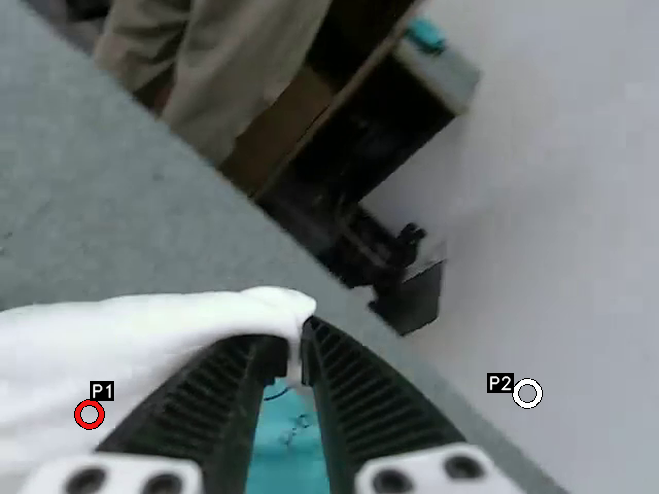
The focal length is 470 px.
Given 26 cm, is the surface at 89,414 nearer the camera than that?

yes

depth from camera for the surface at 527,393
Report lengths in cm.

85.2 cm

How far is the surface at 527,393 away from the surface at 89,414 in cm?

88.2 cm

